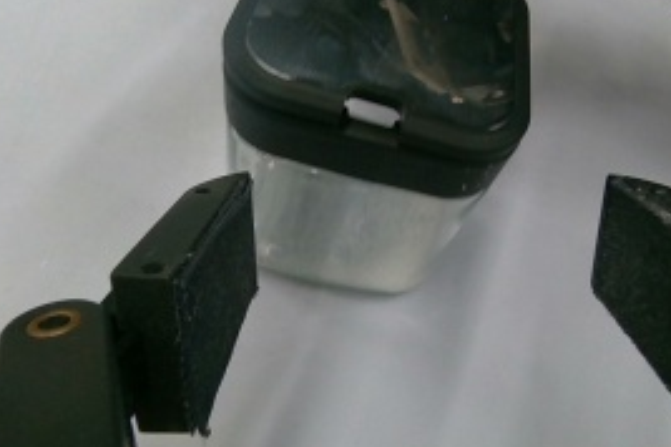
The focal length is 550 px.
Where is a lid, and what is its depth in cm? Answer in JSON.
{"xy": [378, 74], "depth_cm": 12.6}
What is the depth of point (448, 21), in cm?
14.1
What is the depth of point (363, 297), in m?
0.187
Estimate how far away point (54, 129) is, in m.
0.198
